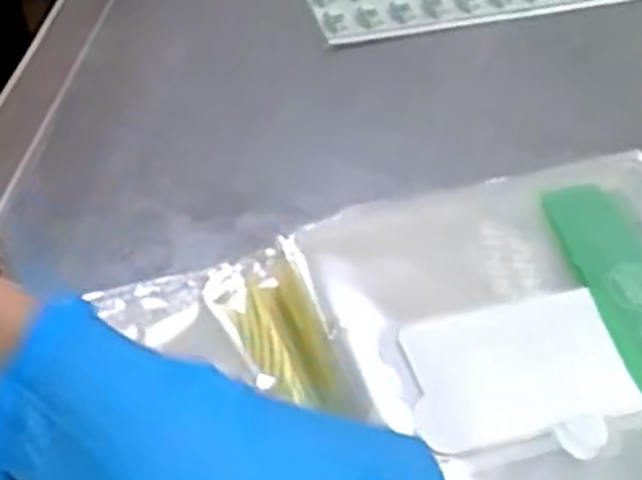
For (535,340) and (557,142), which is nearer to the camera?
(535,340)

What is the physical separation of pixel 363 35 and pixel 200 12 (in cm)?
10.3

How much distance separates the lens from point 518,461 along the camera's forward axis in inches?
14.61

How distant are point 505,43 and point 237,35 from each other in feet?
0.53

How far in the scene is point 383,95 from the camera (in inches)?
21.33

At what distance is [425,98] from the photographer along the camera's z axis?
1.764ft

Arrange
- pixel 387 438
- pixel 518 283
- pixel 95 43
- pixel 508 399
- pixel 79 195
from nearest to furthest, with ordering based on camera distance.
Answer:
pixel 387 438
pixel 508 399
pixel 518 283
pixel 79 195
pixel 95 43

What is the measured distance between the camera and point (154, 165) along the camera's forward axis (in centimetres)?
50.6

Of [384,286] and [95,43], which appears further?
[95,43]

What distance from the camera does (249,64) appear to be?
55.6 cm

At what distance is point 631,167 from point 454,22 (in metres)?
0.15

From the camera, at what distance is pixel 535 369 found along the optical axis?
39.9 centimetres

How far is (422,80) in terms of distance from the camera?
0.55 meters

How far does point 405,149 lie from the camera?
512 mm

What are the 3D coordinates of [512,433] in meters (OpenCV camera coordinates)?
(0.076, 0.077, 0.379)

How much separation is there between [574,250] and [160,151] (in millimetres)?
222

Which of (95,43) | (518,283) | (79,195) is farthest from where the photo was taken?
(95,43)

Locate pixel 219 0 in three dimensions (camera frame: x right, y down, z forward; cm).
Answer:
(-6.2, -14.7, 59.8)

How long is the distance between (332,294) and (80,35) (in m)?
0.27

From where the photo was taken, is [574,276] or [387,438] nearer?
[387,438]

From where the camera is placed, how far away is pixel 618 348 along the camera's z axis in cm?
41.7

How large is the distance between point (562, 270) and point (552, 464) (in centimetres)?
10.0

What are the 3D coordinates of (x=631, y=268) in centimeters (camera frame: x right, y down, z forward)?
(14.5, 1.3, 44.5)
